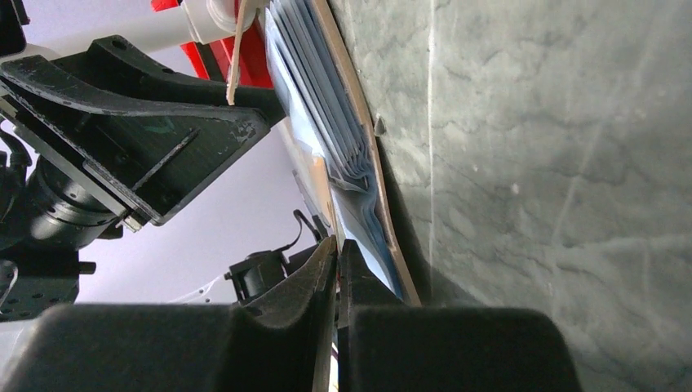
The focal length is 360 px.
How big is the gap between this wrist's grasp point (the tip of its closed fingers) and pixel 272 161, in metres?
0.644

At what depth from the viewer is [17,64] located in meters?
0.164

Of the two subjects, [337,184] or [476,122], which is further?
[337,184]

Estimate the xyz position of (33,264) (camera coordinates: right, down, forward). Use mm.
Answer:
(-225, 49, 246)

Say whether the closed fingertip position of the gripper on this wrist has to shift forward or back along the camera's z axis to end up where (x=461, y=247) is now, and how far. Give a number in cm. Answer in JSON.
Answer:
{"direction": "back", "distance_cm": 6.2}

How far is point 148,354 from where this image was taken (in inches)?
1.18

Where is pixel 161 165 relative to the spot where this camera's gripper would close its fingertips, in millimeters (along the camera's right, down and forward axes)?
(-96, -34, 39)

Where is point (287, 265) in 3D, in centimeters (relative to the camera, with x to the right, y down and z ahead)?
(-9.4, 10.2, 51.3)

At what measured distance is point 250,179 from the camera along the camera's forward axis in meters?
0.761

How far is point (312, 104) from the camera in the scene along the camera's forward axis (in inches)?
4.64

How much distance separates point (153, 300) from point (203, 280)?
10.9 centimetres

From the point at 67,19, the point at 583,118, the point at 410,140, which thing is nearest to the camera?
the point at 583,118

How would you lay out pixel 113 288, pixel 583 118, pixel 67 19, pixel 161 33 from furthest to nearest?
pixel 113 288, pixel 67 19, pixel 161 33, pixel 583 118

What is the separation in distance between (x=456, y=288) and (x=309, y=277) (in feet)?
0.140

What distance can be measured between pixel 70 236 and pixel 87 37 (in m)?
0.140

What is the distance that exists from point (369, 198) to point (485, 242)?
2.31 inches

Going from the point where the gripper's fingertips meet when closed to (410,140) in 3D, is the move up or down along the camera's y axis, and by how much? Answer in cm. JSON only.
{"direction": "up", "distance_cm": 3.2}

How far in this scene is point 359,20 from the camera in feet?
0.293

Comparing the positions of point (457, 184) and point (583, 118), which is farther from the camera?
point (457, 184)

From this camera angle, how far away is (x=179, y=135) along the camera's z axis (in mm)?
182

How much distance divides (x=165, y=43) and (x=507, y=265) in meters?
0.288

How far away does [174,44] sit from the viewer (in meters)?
0.268

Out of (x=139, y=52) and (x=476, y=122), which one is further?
(x=139, y=52)

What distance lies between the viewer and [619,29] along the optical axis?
0.106ft

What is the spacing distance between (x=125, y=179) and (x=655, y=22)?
212mm

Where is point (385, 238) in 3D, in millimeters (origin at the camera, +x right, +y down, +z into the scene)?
(12, 16, 126)

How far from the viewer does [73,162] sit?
0.183 metres
